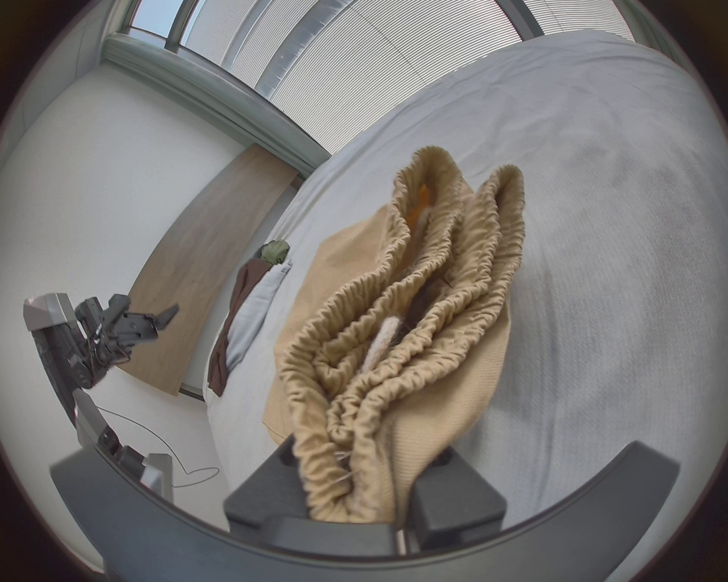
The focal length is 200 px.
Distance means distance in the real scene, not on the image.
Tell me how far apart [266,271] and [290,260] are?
0.257ft

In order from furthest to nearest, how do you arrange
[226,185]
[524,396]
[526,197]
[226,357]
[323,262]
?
[226,185]
[226,357]
[323,262]
[526,197]
[524,396]

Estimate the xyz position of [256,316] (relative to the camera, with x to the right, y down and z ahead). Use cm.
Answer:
(-24.2, 5.7, 41.1)

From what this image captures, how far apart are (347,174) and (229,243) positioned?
2.523 feet

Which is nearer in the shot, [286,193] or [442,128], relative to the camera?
[442,128]

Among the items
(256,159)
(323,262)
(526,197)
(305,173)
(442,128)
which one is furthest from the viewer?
(305,173)

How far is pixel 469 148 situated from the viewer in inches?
6.89

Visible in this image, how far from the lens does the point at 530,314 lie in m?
0.083

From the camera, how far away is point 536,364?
0.232ft

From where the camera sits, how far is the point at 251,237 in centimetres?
97.6

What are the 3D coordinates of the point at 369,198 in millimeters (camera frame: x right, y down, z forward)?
(10, -149, 297)

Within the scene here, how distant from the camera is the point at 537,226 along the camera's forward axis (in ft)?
0.310

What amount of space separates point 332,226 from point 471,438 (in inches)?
14.19

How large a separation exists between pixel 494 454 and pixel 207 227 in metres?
1.206

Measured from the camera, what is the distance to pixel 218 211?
0.861 m

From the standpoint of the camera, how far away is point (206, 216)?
31.97 inches

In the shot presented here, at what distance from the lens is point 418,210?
11.3cm

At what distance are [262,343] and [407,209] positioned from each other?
0.356m

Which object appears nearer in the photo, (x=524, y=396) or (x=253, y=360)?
(x=524, y=396)

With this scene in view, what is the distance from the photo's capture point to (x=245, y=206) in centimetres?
96.8

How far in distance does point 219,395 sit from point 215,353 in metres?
0.111

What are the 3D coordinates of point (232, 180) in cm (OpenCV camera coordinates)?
(-76.6, -64.7, 92.9)

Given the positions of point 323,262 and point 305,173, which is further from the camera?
point 305,173
